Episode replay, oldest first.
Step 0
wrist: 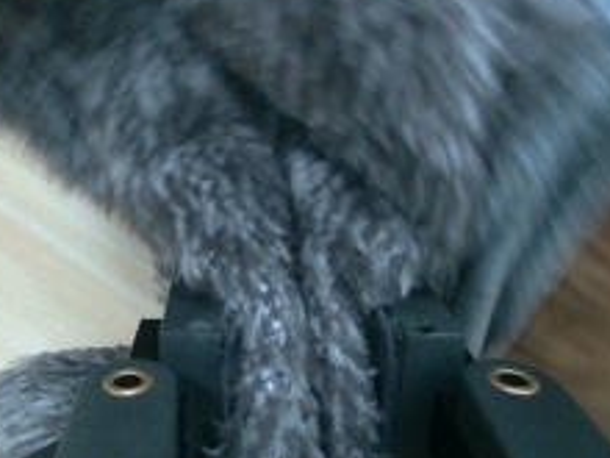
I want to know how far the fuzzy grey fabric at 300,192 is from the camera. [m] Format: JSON {"value_m": 0.090}
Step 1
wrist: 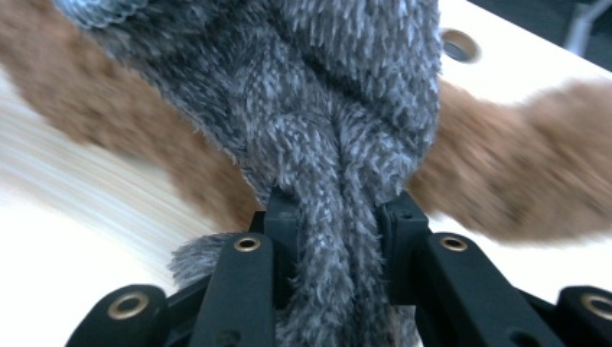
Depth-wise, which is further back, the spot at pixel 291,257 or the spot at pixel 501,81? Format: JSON {"value": "spot at pixel 501,81"}
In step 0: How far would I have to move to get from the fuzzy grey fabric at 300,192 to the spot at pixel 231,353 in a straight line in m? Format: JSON {"value_m": 0.026}
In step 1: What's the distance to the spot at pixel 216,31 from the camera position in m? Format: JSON {"value_m": 0.084}
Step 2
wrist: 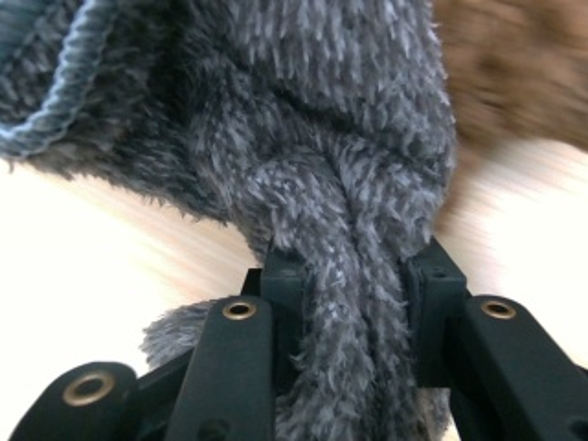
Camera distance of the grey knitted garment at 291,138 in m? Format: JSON {"value_m": 0.090}
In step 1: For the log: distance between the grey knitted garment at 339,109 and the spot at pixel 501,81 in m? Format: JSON {"value_m": 0.307}
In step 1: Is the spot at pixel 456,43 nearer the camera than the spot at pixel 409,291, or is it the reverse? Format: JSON {"value": "spot at pixel 409,291"}
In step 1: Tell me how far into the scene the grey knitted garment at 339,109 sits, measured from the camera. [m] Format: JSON {"value_m": 0.088}
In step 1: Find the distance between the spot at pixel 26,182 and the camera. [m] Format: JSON {"value_m": 0.201}
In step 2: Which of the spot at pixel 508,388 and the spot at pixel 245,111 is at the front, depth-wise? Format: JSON {"value": "spot at pixel 508,388"}
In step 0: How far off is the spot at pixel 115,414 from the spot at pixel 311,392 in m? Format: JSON {"value_m": 0.027}
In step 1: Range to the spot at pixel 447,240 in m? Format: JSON {"value_m": 0.074}
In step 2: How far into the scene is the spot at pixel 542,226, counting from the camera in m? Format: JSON {"value_m": 0.191}
